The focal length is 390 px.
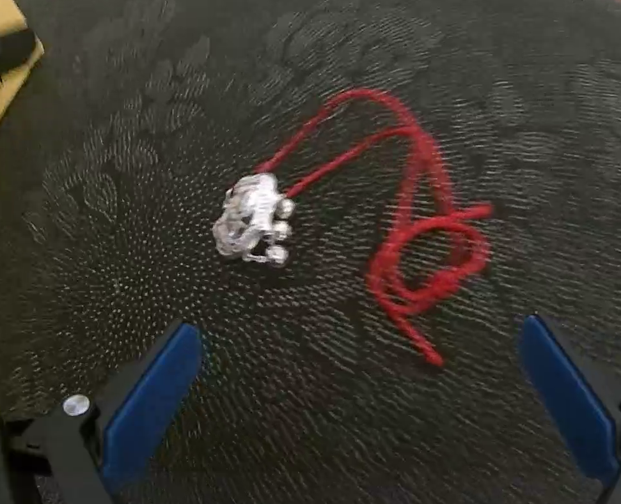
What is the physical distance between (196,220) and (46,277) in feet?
0.287

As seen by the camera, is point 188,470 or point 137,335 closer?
point 188,470

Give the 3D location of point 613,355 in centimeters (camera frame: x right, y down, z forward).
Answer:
(10.9, 4.2, 10.9)

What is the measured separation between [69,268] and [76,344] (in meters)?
0.036

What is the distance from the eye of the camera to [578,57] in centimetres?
15.8

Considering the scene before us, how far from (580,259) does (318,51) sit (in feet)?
0.515

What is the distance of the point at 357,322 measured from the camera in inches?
5.20

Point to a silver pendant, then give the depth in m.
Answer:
(254,220), 0.140 m

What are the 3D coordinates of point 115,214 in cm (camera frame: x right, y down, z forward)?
(-9.1, -1.5, 16.5)

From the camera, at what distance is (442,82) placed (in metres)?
0.162

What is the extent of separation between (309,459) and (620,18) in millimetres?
310

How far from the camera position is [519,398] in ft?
0.370

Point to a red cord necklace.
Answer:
[411, 200]

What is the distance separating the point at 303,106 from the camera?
0.554 feet

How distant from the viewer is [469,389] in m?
0.118

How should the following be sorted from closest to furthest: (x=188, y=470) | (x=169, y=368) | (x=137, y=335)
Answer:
(x=169, y=368), (x=188, y=470), (x=137, y=335)

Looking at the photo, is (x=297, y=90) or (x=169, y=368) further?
(x=297, y=90)

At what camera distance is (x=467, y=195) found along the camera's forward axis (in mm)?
141

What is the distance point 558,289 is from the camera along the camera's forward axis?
12.3 cm
